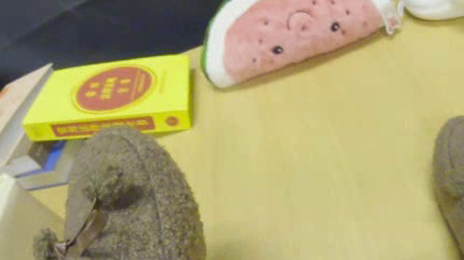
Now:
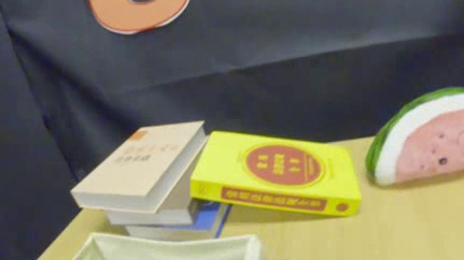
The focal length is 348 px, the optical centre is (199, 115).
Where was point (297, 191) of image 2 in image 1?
[120, 113]
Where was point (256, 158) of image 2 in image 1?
[87, 87]
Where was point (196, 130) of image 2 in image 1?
[43, 74]
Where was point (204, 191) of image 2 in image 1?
[39, 134]
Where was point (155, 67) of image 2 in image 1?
[9, 24]
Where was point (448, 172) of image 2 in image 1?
[294, 61]
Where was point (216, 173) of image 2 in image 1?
[46, 113]
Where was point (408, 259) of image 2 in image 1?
[246, 171]
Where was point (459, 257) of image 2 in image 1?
[310, 164]
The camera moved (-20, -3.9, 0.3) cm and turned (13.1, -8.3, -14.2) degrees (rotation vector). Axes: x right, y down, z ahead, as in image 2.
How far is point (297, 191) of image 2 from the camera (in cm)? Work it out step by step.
Same point in image 1: (120, 113)
Lens distortion: too large to triangulate
Depth ~ 48.7 cm
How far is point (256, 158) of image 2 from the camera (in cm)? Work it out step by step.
Same point in image 1: (87, 87)
Lens distortion: too large to triangulate
Depth ~ 56.9 cm
